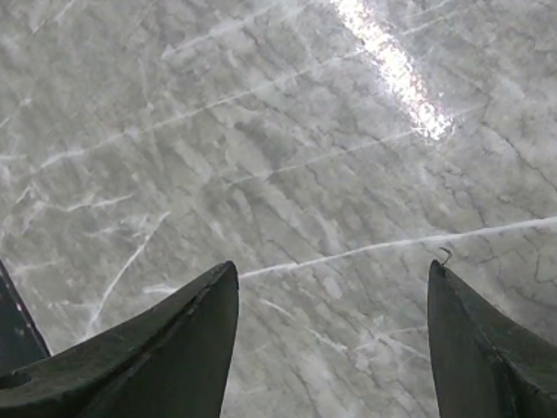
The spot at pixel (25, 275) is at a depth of 37 centimetres.
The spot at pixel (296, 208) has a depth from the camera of 24 centimetres.
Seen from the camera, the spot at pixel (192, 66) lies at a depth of 26 centimetres.
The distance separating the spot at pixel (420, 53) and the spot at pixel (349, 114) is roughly 4 centimetres.
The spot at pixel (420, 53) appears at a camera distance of 20 centimetres.
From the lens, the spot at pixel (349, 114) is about 22 centimetres away.
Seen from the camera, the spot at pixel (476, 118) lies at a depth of 19 centimetres.
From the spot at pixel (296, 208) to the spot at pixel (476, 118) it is 8 centimetres.
